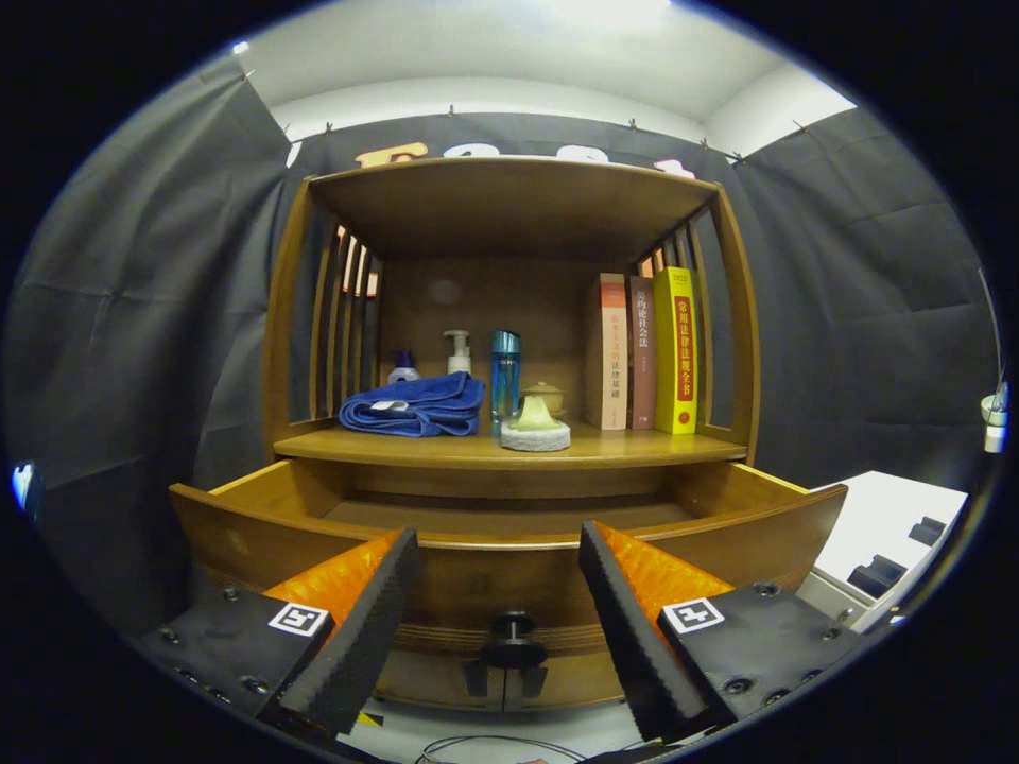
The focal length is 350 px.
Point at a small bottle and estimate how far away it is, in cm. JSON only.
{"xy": [503, 337], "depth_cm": 60.9}
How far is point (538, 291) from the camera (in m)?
0.67
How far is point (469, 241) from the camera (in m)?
0.58
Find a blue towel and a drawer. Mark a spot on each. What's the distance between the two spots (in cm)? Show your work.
Blue towel: at (442, 399), depth ≈ 45.5 cm
Drawer: at (480, 574), depth ≈ 17.7 cm
Difference across the image ≈ 12.9 cm
Depth difference = 45.5 - 17.7 = 27.8 cm
Distance = √(difference across the image² + depth difference²) = √(12.9² + 27.8²) = 30.6 cm
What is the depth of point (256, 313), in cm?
90.7
